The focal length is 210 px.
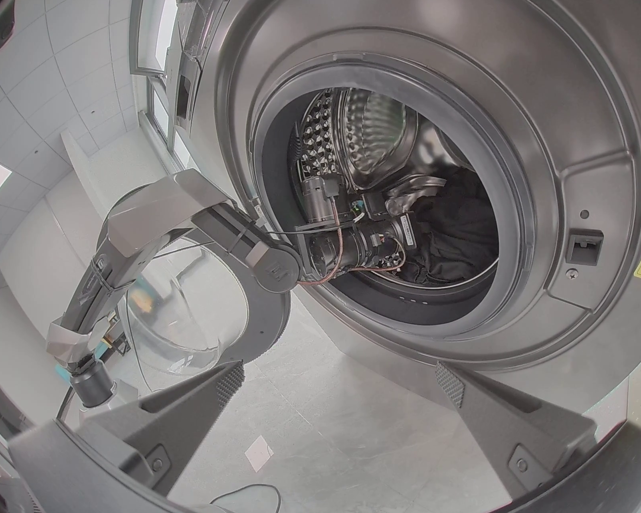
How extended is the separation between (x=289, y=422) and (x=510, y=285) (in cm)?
66.1

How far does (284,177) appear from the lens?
28.3 cm

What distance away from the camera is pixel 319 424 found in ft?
1.544

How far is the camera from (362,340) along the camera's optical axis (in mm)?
408

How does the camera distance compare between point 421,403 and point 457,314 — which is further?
point 421,403

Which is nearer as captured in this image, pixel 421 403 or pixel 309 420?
pixel 421 403

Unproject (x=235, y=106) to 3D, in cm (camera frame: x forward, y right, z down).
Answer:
(19.8, -9.9, -17.1)

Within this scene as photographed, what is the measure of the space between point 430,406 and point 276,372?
540 mm

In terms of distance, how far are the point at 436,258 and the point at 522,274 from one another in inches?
6.60

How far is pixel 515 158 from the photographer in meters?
0.073

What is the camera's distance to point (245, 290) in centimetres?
37.3

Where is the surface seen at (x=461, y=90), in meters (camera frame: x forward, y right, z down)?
(0.072, 0.069, -0.084)

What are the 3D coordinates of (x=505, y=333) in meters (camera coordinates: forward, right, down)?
(0.140, 0.168, 0.071)

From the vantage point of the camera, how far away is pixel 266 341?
0.431 metres

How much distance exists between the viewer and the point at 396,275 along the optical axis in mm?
338

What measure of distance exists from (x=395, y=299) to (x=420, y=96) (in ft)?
0.904

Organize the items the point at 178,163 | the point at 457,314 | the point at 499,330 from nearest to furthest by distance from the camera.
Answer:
the point at 499,330
the point at 457,314
the point at 178,163

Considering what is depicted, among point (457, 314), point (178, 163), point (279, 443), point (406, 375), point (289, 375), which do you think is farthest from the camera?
point (178, 163)

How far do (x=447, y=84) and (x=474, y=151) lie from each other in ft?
0.124

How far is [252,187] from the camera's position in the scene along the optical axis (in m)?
0.304

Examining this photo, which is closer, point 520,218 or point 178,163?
point 520,218

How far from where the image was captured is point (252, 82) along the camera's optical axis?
15.9 centimetres

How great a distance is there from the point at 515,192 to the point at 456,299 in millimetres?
177
